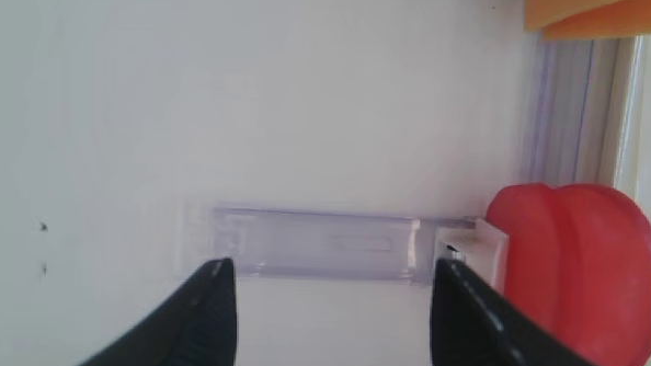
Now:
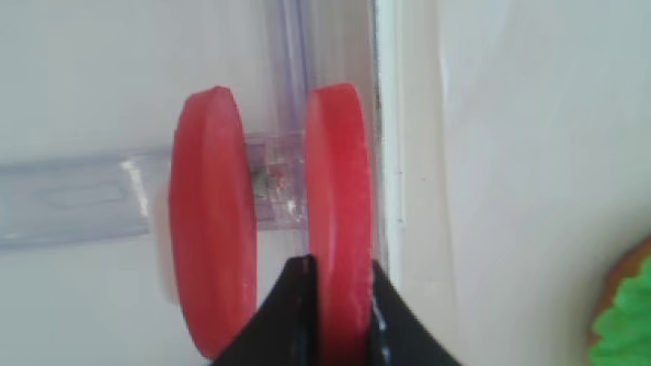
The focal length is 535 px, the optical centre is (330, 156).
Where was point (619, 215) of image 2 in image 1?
out of view
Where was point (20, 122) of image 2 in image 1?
[336, 181]
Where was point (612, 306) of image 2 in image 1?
out of view
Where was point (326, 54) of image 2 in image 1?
[559, 170]
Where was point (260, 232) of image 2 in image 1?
hidden
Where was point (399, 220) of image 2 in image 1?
hidden
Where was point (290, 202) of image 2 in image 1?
hidden
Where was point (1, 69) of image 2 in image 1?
[336, 143]
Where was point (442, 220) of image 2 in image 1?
hidden
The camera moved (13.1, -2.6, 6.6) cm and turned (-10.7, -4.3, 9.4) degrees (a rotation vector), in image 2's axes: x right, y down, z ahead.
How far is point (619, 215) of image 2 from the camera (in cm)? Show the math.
In image 1: out of view, so can't triangulate
Depth ≈ 21.4 cm
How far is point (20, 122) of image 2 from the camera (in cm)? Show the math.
In image 1: (336, 181)
Lens distortion: small
Without the rotation = (336, 181) rotated by (10.7, 4.3, -9.4) degrees = (372, 76)
Parallax in x = 372 - 20 = 352 px
Pixels from centre = 372 - 330 = 42 px
Depth = (focal length · move right - pixels from centre · move ahead) / parallax = (535 · 13.1 - 42 · 6.6) / 352 = (7008.5 - 277.2) / 352 = 6731.3 / 352 = 19.1 cm
